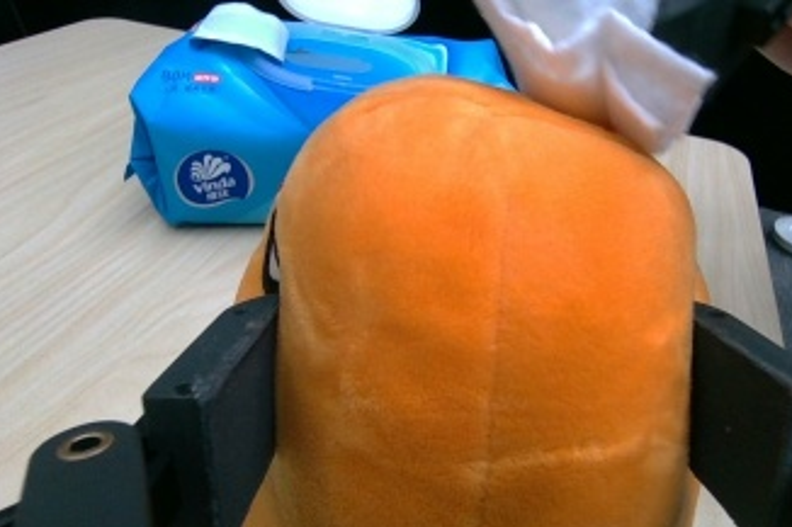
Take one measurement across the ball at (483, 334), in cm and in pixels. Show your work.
True span ≈ 6.2 cm
Endpoints: (280, 325), (688, 345)
Span in pixels = √((688 − 280)² + (345 − 325)²) = 408 px
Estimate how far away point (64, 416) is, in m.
0.187
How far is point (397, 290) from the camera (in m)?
0.071
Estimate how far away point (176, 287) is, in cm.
23.9
